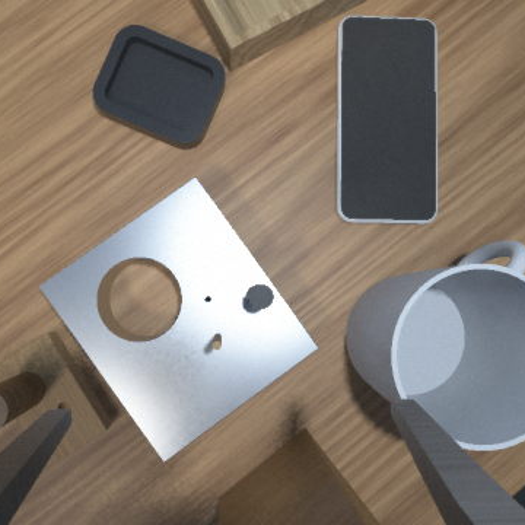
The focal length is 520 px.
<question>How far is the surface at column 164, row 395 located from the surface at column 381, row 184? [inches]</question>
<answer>Roughly 8.1 inches</answer>
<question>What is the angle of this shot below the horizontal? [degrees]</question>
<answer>Roughly 85°</answer>
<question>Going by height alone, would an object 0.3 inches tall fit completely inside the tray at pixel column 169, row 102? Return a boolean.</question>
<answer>True</answer>
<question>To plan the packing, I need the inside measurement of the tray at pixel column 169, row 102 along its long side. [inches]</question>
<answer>Roughly 2.5 inches</answer>
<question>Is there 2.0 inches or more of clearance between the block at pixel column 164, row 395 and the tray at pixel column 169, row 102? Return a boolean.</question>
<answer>False</answer>
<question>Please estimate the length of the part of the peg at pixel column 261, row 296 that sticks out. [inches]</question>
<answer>Roughly 1.4 inches</answer>
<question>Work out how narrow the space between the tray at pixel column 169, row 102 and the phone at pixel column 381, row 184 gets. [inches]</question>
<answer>Roughly 3.2 inches</answer>
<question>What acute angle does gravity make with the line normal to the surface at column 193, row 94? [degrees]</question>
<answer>Roughly 0°</answer>
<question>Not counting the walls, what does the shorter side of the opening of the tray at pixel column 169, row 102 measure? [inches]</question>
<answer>Roughly 1.9 inches</answer>
